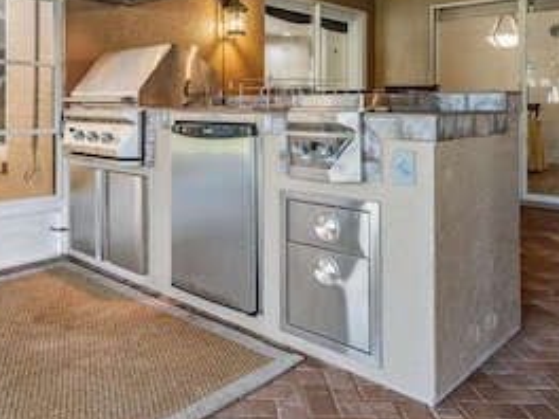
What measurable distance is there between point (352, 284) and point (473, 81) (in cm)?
446

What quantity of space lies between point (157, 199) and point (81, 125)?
2.68ft

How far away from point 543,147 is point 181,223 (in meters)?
4.77

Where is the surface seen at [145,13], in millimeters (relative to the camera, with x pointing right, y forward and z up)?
(-1024, 3642, 1475)

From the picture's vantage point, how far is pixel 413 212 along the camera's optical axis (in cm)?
196

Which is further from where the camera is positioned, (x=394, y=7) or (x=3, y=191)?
(x=394, y=7)

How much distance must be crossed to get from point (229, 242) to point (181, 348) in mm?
515

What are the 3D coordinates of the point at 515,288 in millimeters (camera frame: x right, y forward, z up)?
(1026, 2649, -318)

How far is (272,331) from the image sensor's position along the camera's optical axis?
8.25 ft

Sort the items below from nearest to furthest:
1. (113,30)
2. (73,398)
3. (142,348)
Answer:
(73,398) < (142,348) < (113,30)

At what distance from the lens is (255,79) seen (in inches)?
167

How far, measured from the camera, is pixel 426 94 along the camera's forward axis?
316 centimetres

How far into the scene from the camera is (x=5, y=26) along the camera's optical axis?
311 centimetres

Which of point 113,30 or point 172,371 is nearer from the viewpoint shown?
point 172,371

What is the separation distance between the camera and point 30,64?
3.23 meters

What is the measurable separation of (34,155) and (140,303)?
4.61 feet

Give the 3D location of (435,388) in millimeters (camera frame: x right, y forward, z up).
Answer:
(509, 2064, -589)

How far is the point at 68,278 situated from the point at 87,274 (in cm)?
13

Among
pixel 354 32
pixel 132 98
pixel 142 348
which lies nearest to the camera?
pixel 142 348

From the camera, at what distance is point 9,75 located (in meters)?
3.17

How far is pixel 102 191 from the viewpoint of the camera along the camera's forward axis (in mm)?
3194

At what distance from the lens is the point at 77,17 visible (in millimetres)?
3320

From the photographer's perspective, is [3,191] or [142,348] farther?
[3,191]
